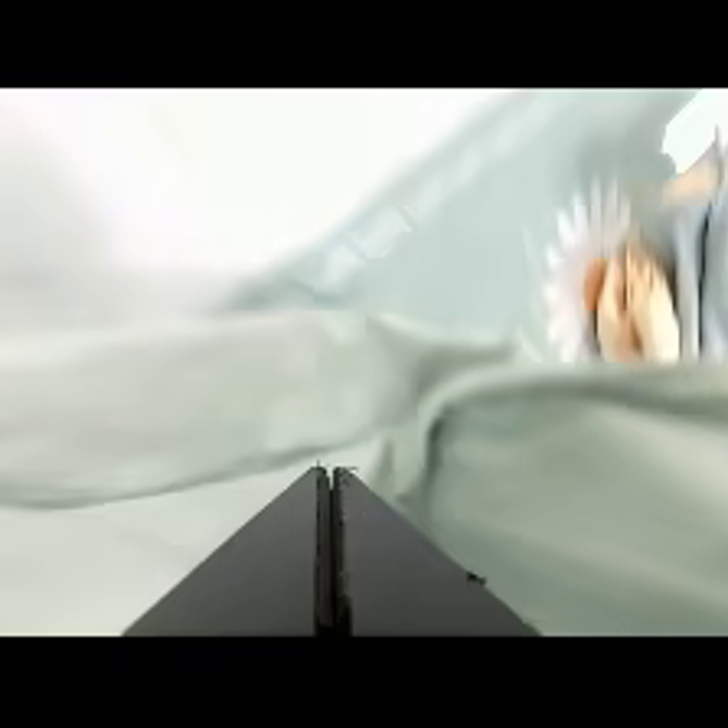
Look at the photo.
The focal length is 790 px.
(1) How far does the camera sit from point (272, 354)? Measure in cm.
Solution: ~34 cm
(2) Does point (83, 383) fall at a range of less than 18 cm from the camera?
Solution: No
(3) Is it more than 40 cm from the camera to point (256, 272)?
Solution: No
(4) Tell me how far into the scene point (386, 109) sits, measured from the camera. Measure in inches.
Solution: ~14 in
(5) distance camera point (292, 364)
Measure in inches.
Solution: ~14 in
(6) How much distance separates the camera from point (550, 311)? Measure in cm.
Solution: ~48 cm
